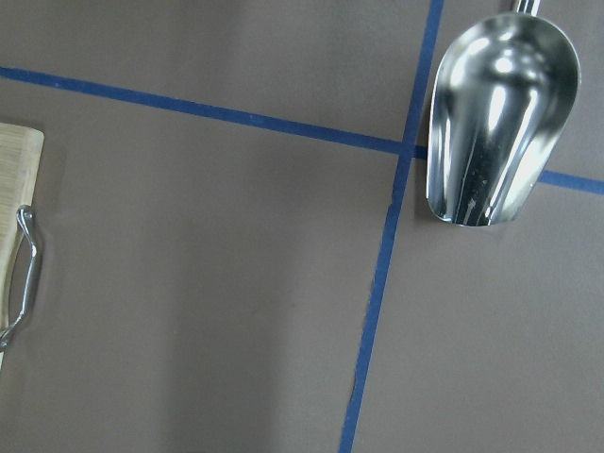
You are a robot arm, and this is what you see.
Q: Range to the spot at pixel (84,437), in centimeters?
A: Maybe 35.5 cm.
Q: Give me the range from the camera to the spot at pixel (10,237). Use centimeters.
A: Depth: 34.6 cm.
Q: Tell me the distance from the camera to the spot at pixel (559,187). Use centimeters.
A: Approximately 34.0 cm.
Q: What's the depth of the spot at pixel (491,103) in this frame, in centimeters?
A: The camera is 31.6 cm from the spot at pixel (491,103).
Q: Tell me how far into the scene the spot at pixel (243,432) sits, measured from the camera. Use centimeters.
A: The camera is 35.0 cm from the spot at pixel (243,432).
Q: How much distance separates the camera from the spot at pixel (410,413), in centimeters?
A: That's 34.4 cm.
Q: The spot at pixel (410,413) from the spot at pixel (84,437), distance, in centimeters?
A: roughly 26.4 cm
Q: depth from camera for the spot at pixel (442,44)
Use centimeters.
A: Roughly 34.5 cm from the viewpoint.
